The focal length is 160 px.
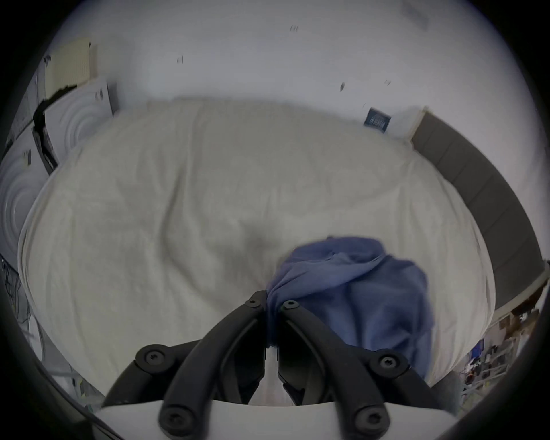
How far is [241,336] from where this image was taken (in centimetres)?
5.9

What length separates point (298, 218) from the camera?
25.2 cm

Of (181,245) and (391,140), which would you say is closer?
(181,245)

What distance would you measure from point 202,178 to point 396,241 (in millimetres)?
384

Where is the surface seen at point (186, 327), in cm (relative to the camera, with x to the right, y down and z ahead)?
(-9.9, 12.0, 14.0)

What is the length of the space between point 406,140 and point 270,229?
48.14 inches

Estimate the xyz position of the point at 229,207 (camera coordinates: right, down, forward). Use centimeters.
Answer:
(-6.9, -2.0, 24.2)

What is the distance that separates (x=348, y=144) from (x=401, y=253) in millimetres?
395

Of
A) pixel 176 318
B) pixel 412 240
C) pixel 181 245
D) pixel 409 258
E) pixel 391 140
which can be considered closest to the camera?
pixel 176 318

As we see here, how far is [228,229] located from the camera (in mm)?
221

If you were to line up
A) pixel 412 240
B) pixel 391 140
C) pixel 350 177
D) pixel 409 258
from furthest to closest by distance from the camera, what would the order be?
pixel 391 140 → pixel 350 177 → pixel 412 240 → pixel 409 258

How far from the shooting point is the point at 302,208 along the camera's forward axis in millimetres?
265

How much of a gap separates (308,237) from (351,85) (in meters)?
1.01

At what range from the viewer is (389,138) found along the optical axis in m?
0.73

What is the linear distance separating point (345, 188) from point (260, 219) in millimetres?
198

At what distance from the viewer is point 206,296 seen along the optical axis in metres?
0.17

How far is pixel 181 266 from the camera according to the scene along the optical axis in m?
0.18

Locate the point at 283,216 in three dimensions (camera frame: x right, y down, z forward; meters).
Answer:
(0.013, -0.006, 0.249)

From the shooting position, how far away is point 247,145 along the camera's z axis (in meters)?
0.36

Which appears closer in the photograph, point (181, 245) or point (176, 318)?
point (176, 318)

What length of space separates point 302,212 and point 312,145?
10.11 inches

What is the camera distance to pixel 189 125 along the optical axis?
410 millimetres

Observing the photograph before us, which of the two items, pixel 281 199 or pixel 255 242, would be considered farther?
pixel 281 199
